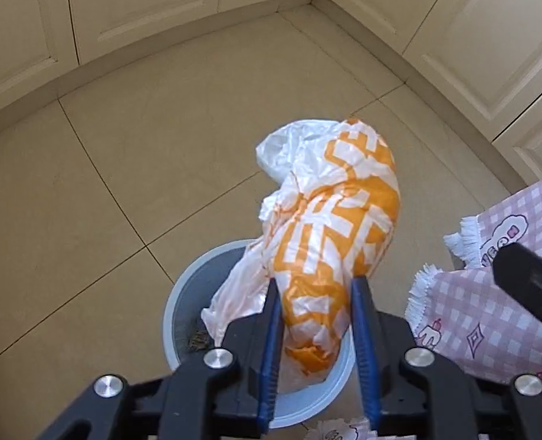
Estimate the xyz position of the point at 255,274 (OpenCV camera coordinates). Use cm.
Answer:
(-0.6, 2.0, 13.4)

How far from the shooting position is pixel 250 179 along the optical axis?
840mm

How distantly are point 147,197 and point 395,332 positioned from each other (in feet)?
2.44

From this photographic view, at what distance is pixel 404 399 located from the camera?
0.229 ft

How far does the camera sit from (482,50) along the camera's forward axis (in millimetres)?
828

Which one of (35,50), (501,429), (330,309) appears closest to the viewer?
(501,429)

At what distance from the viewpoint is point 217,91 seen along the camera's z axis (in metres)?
0.93

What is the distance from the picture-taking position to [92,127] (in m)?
0.80

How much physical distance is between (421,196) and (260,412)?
3.159 ft

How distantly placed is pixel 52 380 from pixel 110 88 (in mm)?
717

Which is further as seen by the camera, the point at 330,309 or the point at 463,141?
the point at 463,141

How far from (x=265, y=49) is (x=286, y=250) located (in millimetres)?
1058

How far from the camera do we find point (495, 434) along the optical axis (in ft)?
0.20

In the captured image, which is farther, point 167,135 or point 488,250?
point 167,135

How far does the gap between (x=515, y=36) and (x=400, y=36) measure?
395 mm

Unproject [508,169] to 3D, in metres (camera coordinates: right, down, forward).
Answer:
(0.759, -0.154, 0.978)

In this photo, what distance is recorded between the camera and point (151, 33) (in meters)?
0.85

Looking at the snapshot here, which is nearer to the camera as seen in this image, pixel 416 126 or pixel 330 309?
pixel 330 309

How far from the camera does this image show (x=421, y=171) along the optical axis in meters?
0.97

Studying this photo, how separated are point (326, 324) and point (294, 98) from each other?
94.7 centimetres

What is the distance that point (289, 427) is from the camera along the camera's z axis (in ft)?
2.06

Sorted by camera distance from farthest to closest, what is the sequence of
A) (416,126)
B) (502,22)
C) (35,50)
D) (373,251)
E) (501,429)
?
(416,126) → (502,22) → (35,50) → (373,251) → (501,429)

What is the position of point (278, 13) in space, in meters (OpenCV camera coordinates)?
(0.008, -0.730, 1.140)
